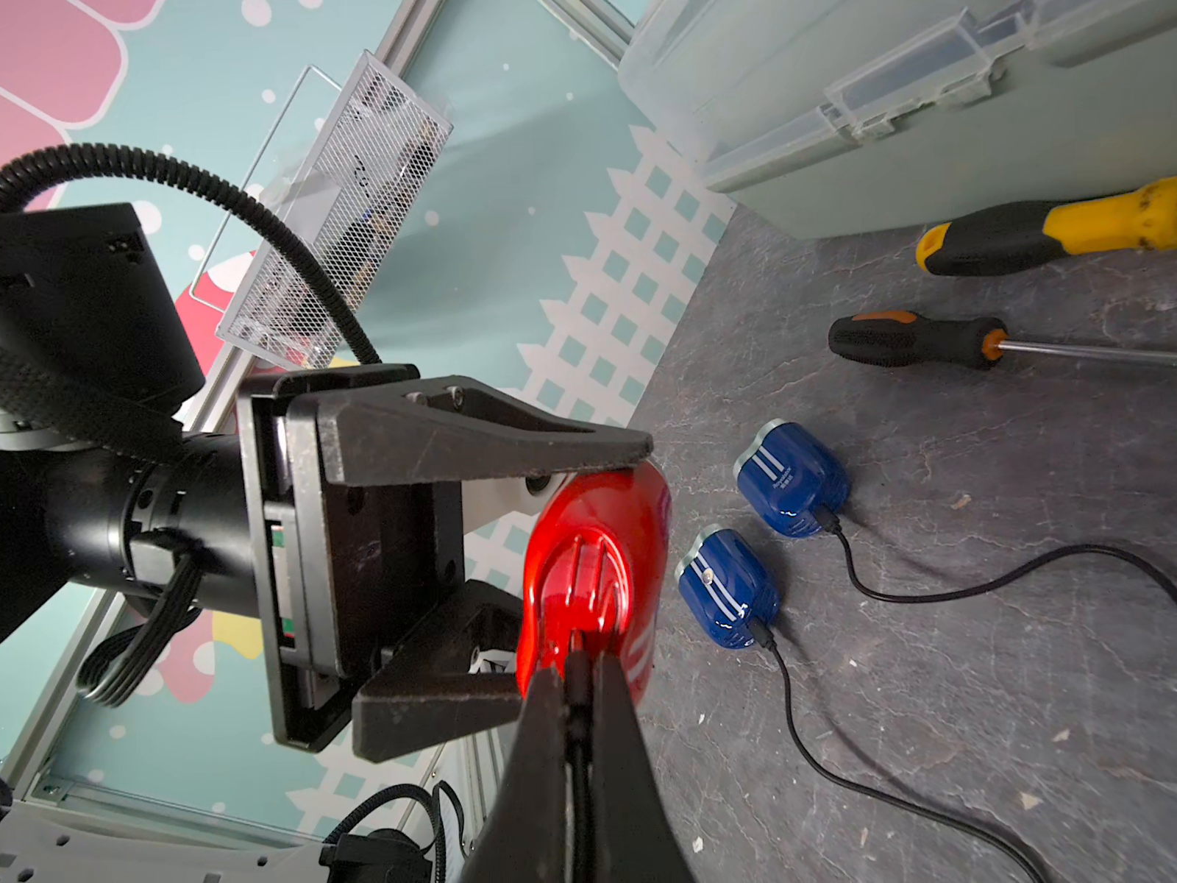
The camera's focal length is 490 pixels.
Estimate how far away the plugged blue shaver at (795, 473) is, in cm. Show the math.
Physical size: about 5.4 cm
Opposite edges: (757, 512), (824, 446)
Apparent size = sqrt((824 - 757)^2 + (512 - 446)^2) = 94 px
Distance = focal length * physical size / apparent size = 490 * 5.4 / 94 = 28.1 cm
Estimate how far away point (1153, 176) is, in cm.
21.5
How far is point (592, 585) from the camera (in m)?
0.105
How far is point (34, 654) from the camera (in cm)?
53.1
